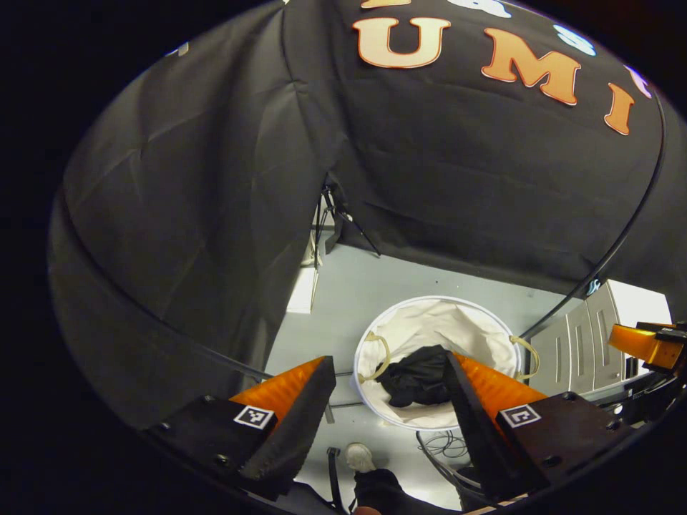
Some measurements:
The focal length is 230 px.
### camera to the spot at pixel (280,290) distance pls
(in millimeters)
Around 970 millimeters

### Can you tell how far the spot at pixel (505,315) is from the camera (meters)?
Around 0.925 meters

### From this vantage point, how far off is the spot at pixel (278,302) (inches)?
Around 38.0 inches

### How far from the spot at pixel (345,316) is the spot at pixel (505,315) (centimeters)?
Around 82.2 centimeters

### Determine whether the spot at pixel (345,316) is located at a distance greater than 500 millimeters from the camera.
Yep

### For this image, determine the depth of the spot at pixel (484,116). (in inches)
Around 20.3 inches

